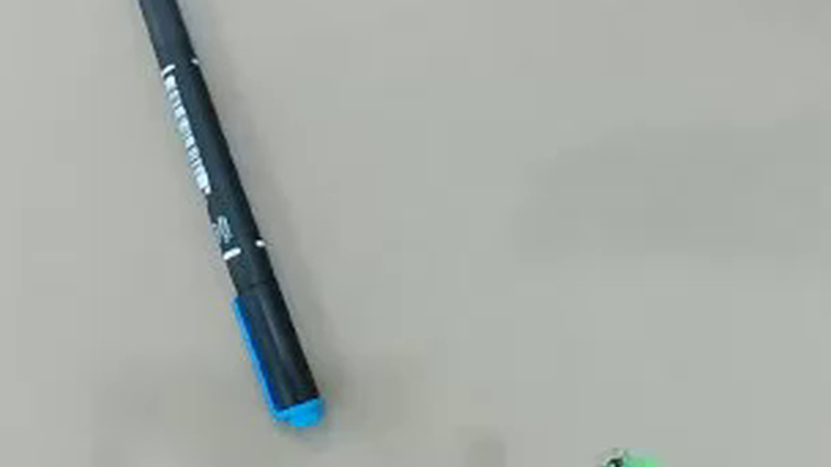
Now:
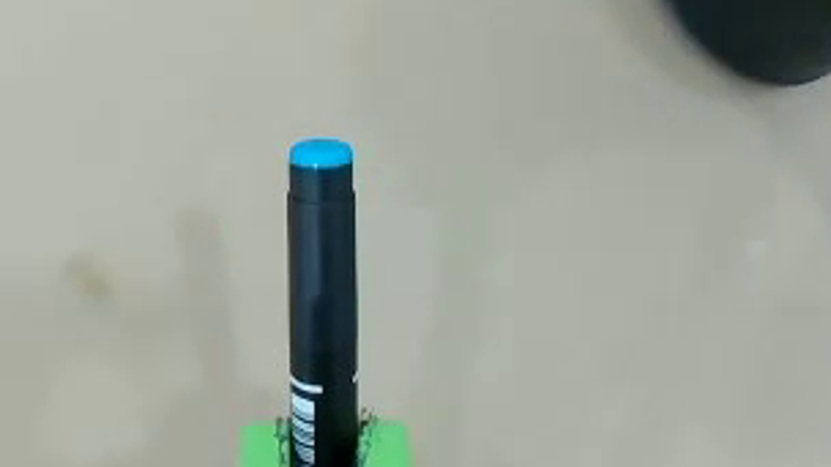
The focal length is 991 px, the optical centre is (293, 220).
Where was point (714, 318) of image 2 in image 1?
[801, 67]
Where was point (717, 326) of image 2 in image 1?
[802, 76]
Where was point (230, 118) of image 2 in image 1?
out of view
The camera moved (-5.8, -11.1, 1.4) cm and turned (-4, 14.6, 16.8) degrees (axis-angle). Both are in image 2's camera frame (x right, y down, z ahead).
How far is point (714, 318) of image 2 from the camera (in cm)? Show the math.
Match in image 1: (801, 67)
Lens distortion: too large to triangulate
Estimated depth ~ 24.3 cm
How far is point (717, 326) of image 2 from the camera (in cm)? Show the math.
Match in image 1: (802, 76)
Lens distortion: too large to triangulate
Estimated depth ~ 24.3 cm
